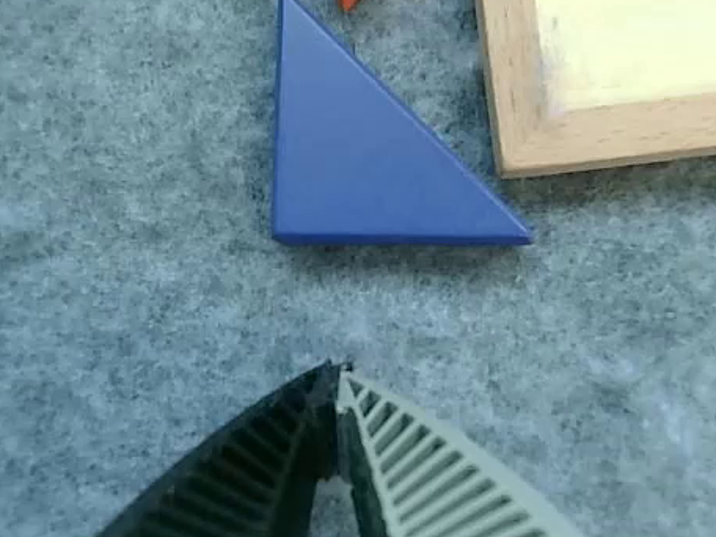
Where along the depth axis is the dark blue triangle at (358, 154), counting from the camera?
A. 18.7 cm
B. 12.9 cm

B. 12.9 cm

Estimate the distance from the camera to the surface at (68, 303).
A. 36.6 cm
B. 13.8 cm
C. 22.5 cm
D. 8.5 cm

B. 13.8 cm

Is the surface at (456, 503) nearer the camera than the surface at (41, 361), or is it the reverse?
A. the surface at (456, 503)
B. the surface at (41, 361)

A. the surface at (456, 503)

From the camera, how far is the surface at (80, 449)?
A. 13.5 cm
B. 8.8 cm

A. 13.5 cm

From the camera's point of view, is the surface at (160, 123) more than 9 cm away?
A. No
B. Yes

B. Yes

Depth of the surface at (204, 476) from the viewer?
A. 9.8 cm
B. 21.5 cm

A. 9.8 cm

